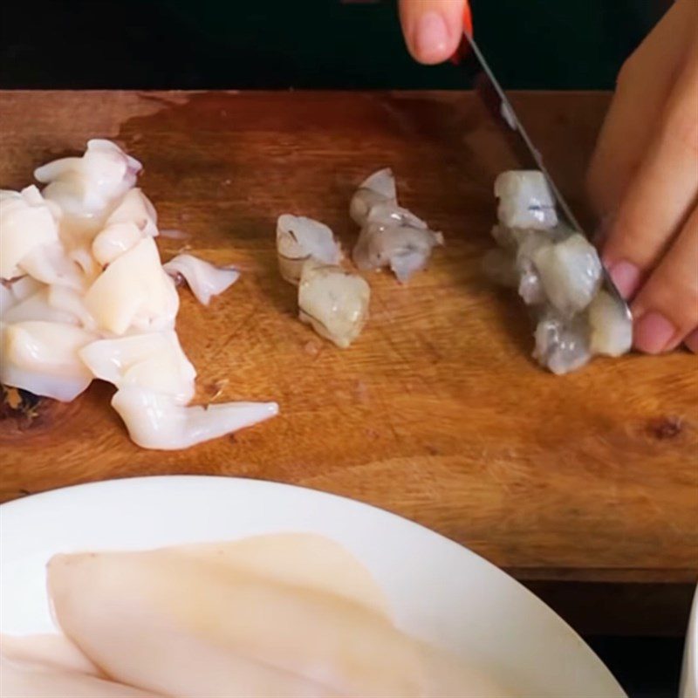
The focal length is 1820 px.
how far is the kitchen knife at pixel (523, 143) from the point at (262, 198) in real life
Give it in cm. Return JSON.
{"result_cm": 9.1}
what is distance between the point at (644, 242) and the point at (254, 201)
Give it in cm. Return JSON.
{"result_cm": 13.3}
The kitchen knife at pixel (523, 143) is how far from the camera (cm)? Return JSON.
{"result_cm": 58.9}
what is distance of the point at (262, 198) to the camera
Give it in cm. Return JSON.
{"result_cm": 61.3}
How far is the point at (450, 493) from me, looking through this camera (cm)? Return JSON.
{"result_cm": 53.6}
please estimate depth for the point at (254, 201)
Give it in cm. Return JSON.
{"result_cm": 61.2}
camera to the point at (644, 242) distance pls
Give it in cm. Return JSON.
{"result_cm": 56.6}
